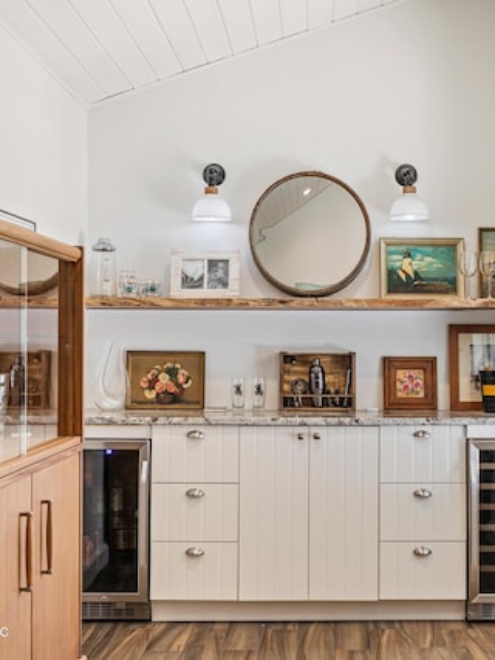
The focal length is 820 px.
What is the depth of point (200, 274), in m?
4.031
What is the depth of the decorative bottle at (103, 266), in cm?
404.3
